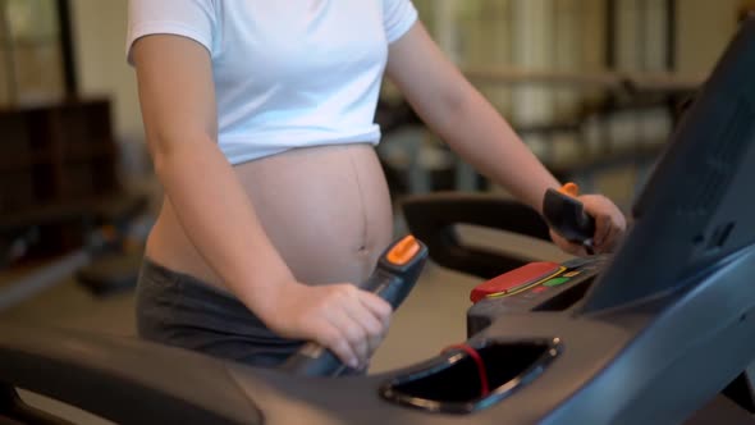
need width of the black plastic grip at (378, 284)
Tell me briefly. I'd estimate 0.04m.
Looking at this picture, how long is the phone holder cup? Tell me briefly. About 0.18m, I think.
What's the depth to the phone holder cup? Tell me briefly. 1.54m, roughly.
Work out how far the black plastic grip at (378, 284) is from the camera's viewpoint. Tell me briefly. Approximately 1.55m.
